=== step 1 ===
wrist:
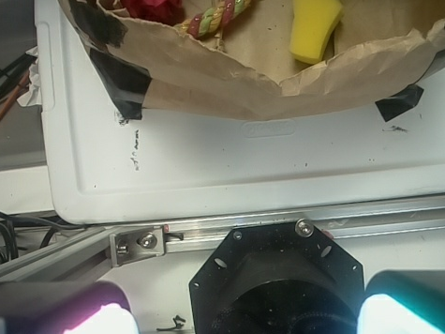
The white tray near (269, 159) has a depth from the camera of 29.8 centimetres.
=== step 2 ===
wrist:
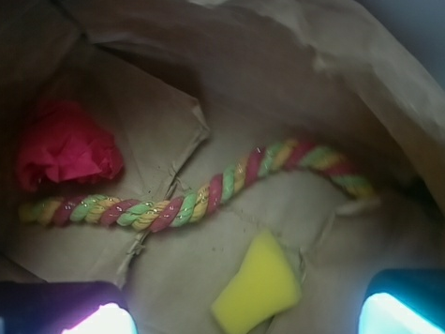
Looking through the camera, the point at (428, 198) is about 20.7 centimetres away.
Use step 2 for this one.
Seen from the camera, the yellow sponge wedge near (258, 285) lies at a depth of 17.9 centimetres.
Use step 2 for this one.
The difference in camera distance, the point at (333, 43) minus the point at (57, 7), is -5.0 centimetres.
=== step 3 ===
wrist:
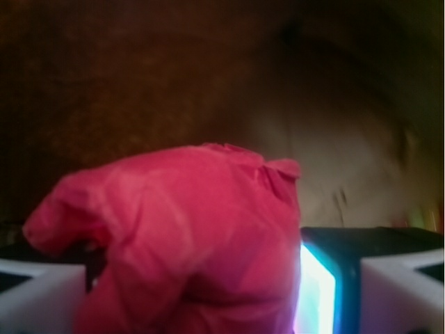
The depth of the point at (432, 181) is 10.9 centimetres.
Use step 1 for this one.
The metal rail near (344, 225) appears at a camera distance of 28.8 centimetres.
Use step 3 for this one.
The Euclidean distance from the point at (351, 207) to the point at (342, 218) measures 0.8 centimetres.
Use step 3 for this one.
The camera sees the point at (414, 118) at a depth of 11.5 centimetres.
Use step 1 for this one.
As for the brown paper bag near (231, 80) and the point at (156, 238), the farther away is the point at (156, 238).
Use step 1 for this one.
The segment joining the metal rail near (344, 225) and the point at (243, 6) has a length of 21.9 centimetres.
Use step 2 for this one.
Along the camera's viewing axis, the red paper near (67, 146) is 17.2 centimetres out.
